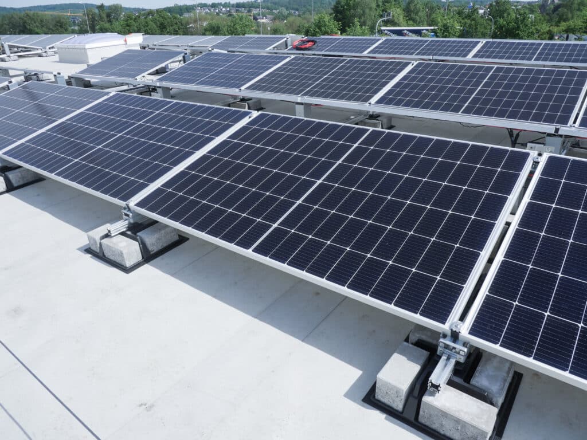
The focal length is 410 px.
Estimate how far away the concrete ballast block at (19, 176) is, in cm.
324.9
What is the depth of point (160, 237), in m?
2.259
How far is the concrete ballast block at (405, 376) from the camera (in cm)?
139.2
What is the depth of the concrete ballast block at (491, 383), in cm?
135.6
